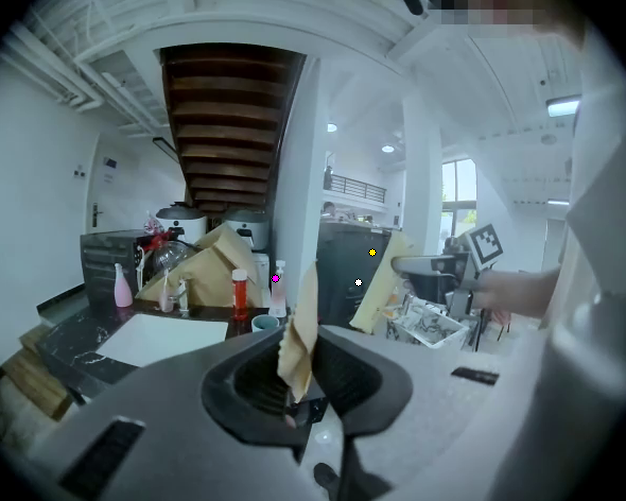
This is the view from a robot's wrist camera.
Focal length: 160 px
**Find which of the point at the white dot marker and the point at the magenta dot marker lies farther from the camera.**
The point at the white dot marker is further.

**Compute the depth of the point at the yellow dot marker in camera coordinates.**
I'd say 127.6 cm.

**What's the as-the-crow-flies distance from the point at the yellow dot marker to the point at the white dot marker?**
That's roughly 27.9 cm.

